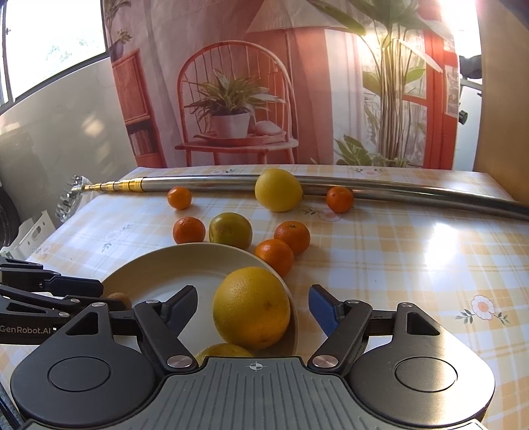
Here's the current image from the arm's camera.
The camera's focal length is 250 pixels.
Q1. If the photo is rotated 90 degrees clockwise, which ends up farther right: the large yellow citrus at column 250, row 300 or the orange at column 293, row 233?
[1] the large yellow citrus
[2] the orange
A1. 2

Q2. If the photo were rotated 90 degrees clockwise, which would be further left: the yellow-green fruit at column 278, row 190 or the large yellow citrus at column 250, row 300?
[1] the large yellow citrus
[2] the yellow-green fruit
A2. 1

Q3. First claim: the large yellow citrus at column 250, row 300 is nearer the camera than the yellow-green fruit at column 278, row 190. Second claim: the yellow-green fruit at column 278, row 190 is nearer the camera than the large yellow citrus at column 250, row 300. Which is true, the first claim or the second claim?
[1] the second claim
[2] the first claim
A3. 2

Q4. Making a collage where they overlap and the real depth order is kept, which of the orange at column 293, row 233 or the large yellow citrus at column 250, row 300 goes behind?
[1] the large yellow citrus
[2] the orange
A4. 2

